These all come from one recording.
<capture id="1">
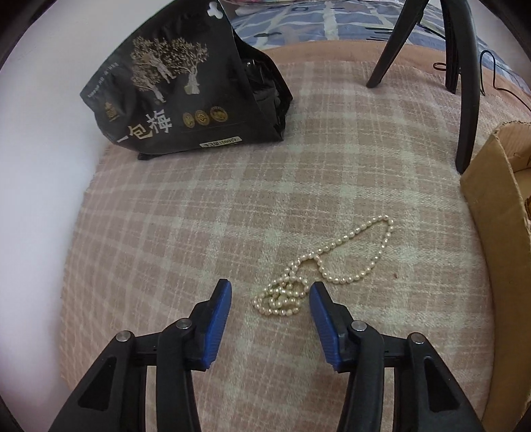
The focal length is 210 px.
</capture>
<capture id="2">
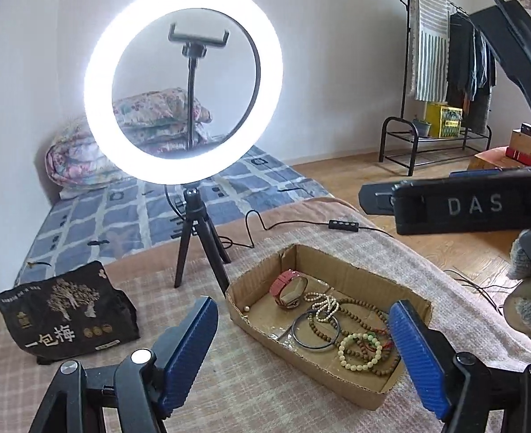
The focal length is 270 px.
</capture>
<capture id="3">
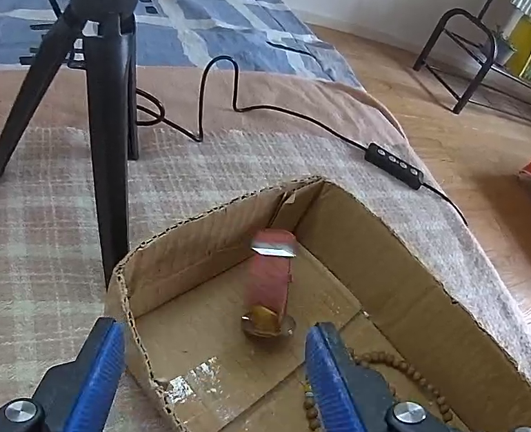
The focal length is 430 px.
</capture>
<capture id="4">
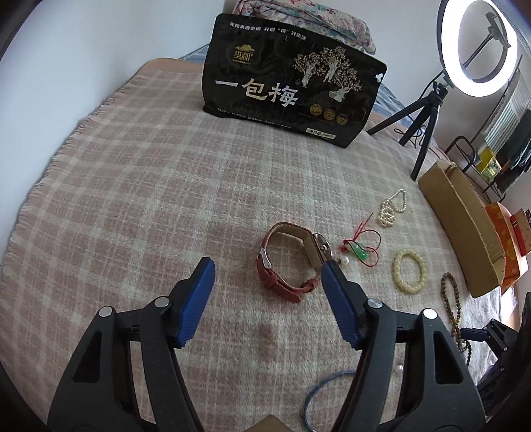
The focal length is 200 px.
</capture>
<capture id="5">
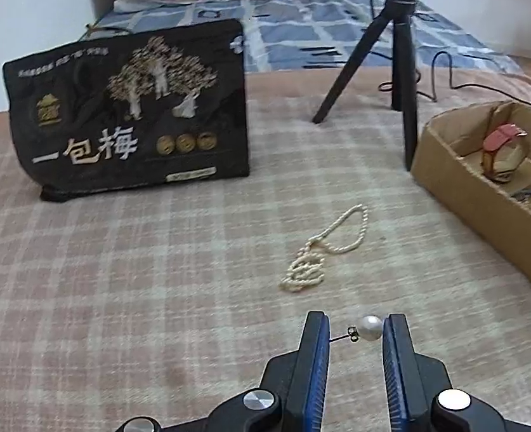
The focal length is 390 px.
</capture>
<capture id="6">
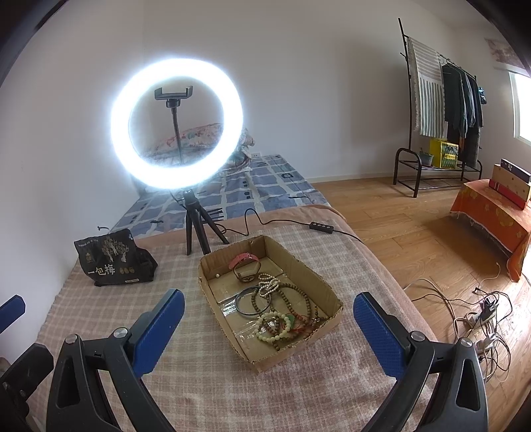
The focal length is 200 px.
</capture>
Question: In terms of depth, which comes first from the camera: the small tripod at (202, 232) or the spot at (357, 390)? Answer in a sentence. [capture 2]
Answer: The spot at (357, 390) sits closer.

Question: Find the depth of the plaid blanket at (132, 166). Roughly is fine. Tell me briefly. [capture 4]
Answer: About 0.18 meters from the camera.

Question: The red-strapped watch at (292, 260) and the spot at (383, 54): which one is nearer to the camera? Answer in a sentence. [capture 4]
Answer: It's the red-strapped watch at (292, 260).

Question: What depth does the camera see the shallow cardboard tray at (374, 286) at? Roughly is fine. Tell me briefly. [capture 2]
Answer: Estimated at 0.39 meters.

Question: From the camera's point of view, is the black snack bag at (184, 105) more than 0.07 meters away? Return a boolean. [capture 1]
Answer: true

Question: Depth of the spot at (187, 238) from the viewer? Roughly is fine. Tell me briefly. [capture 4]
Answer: Roughly 0.16 meters.

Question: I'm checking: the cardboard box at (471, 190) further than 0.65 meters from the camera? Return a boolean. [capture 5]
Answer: false

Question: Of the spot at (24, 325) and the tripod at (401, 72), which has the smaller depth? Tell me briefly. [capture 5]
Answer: The spot at (24, 325), it seems.

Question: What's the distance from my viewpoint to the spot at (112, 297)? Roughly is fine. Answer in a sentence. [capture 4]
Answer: Its depth is about 0.11 meters.

